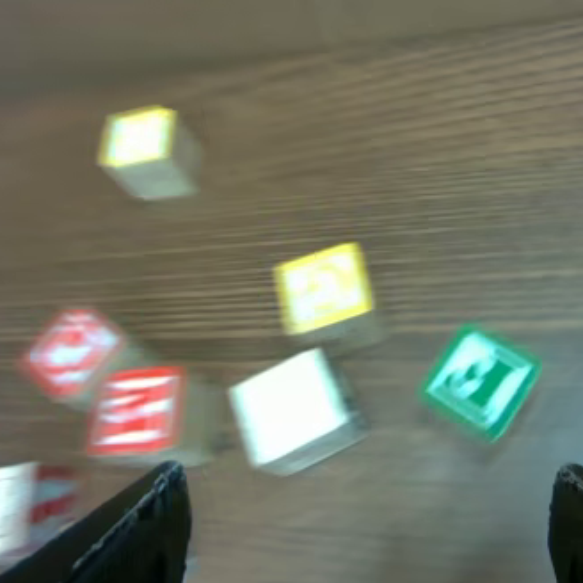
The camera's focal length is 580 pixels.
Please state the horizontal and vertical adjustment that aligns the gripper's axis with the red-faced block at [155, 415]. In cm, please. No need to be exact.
left: 8, then down: 6

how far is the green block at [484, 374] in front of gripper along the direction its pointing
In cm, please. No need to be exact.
8

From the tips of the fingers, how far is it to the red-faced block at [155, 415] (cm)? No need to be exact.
13

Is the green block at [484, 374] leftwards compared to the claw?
Nope

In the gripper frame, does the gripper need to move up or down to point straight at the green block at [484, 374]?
down

